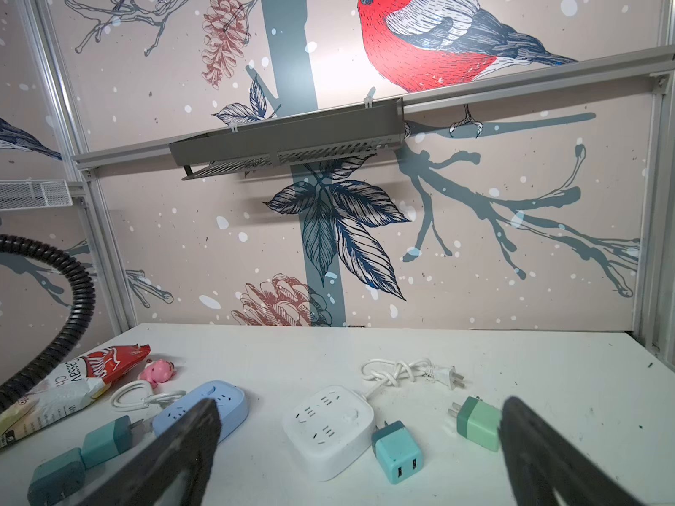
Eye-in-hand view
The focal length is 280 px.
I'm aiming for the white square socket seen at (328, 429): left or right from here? left
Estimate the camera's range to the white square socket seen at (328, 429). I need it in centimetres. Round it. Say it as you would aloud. thirty-four centimetres
